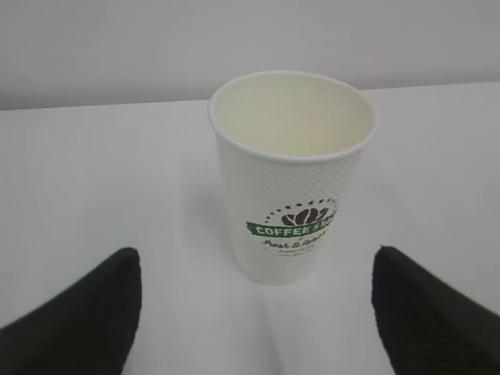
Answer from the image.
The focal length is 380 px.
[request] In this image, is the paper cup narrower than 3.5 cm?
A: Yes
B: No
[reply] B
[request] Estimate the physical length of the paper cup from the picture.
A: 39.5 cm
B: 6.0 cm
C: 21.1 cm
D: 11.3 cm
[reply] D
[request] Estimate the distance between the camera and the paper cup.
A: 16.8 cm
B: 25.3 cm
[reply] B
